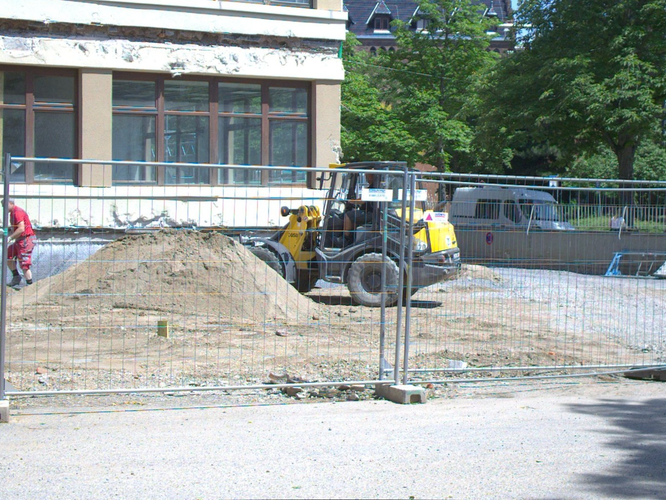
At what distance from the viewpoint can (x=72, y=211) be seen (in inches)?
1215

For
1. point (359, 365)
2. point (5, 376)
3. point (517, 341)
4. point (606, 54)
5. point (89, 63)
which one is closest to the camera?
point (5, 376)

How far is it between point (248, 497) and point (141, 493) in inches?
26.5

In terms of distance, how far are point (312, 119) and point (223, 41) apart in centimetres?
291

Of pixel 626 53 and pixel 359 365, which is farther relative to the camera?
pixel 626 53

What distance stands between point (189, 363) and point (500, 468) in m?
6.26

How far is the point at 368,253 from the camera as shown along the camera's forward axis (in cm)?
2431

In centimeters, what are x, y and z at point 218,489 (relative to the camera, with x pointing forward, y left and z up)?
(854, 68, -142)

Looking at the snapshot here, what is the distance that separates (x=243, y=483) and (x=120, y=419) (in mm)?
2700

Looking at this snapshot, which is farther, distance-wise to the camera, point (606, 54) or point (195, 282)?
point (606, 54)

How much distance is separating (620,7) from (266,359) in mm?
31681

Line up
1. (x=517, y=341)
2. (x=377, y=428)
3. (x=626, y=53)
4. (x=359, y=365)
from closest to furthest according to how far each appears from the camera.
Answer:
(x=377, y=428), (x=359, y=365), (x=517, y=341), (x=626, y=53)

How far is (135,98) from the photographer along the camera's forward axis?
38256 millimetres

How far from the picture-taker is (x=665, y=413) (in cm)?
1204

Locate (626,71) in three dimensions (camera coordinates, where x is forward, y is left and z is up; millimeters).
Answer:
(42832, -8826, 5330)

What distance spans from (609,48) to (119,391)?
111 feet

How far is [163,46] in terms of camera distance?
31873mm

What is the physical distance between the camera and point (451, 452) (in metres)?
9.92

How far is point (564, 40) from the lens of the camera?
45486 millimetres

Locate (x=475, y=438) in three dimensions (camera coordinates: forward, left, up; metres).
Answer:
(10.54, -1.05, -1.38)

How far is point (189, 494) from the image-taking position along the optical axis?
27.4 feet

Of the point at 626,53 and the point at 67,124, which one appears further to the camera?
the point at 626,53

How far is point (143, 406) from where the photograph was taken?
39.0 feet
